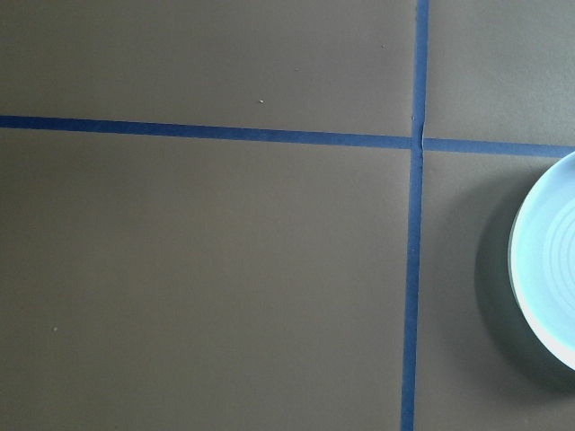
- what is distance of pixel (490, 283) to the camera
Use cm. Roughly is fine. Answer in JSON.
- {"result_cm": 33}
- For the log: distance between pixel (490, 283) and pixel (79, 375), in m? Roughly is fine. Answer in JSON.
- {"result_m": 0.33}
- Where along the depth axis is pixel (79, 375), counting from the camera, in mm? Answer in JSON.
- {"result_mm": 324}
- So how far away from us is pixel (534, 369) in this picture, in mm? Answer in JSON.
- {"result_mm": 328}
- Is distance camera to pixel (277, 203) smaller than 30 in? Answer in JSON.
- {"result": true}
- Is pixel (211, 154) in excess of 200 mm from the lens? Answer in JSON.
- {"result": true}
